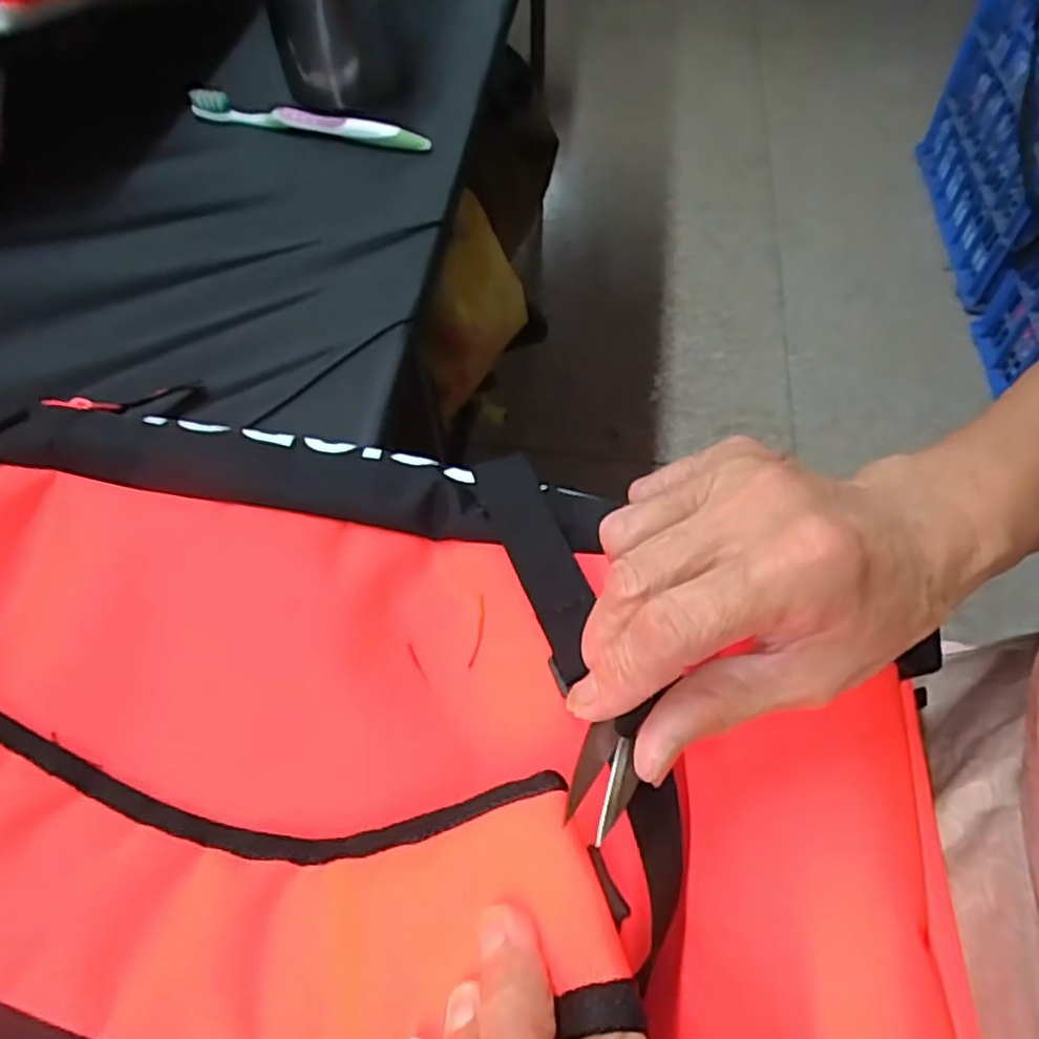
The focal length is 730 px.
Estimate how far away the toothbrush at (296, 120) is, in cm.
53.7
